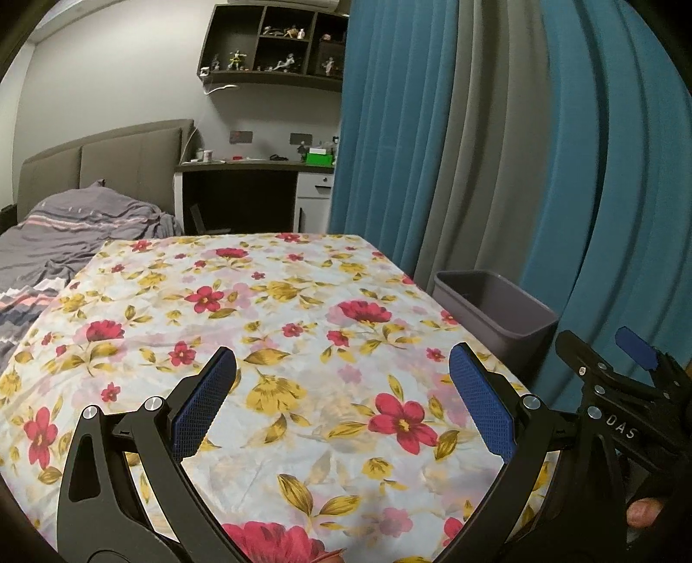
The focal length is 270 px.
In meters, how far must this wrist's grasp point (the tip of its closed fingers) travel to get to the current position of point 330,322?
0.264

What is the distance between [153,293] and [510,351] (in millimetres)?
606

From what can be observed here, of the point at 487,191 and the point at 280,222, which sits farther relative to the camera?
the point at 280,222

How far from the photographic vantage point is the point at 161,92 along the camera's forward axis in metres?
1.189

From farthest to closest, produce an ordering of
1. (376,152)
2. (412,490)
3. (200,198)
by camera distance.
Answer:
(200,198), (376,152), (412,490)

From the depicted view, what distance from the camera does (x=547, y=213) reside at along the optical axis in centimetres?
43.0

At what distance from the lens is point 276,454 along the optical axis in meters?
0.192

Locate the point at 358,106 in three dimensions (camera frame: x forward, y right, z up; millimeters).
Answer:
(1107, 74, 835)

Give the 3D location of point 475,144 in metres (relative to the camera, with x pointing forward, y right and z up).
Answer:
(0.523, 0.320, 0.319)

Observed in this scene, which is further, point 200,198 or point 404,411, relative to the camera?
point 200,198

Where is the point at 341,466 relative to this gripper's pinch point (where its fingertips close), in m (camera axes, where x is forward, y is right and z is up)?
(0.060, -0.002, -0.134)

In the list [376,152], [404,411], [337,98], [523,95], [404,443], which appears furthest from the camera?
[337,98]

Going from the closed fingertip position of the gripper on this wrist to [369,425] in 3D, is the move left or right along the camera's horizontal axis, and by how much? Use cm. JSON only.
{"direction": "right", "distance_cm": 2.7}

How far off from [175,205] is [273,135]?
2.997ft

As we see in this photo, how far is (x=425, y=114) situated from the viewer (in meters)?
0.643

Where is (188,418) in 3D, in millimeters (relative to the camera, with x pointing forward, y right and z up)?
(65, -50, -45)

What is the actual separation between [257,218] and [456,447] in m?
1.697

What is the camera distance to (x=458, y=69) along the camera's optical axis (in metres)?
0.498

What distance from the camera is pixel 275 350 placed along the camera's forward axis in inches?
12.56

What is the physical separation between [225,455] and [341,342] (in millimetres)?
216

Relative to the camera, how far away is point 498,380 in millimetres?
79

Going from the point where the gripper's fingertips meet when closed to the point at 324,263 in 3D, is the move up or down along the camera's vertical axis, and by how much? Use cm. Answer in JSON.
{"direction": "up", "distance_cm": 6.4}

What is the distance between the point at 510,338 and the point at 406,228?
1.715 feet

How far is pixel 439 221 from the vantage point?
2.198 ft

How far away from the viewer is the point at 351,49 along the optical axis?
1.104 meters

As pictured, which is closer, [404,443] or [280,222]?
[404,443]

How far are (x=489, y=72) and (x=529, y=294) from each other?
558mm
